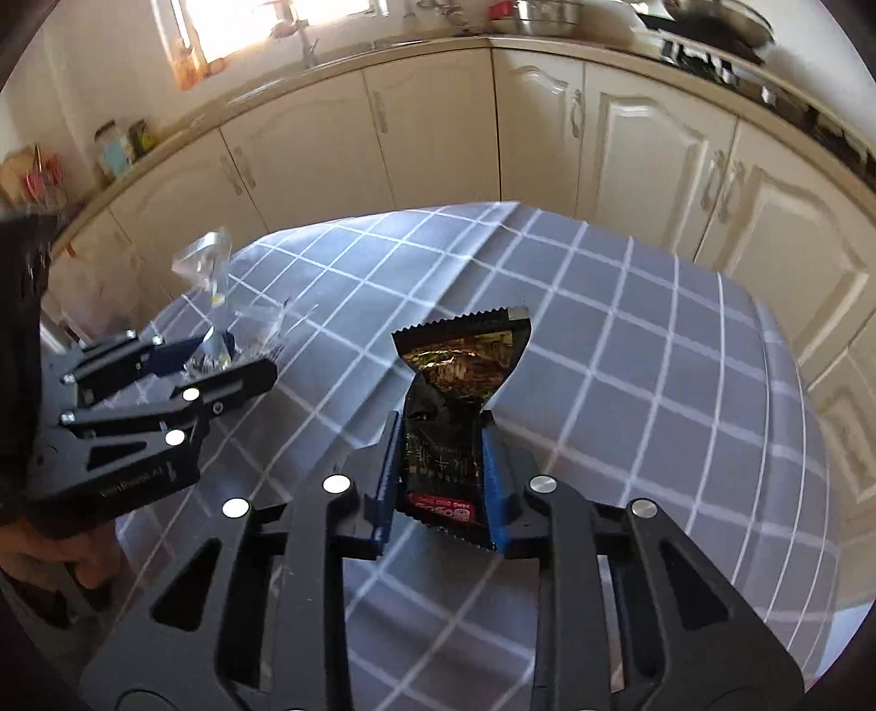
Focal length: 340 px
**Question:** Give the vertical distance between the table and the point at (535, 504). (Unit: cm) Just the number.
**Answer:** 4.1

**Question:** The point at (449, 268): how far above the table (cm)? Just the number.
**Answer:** 0.0

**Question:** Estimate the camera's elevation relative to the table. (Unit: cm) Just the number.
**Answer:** 12.7

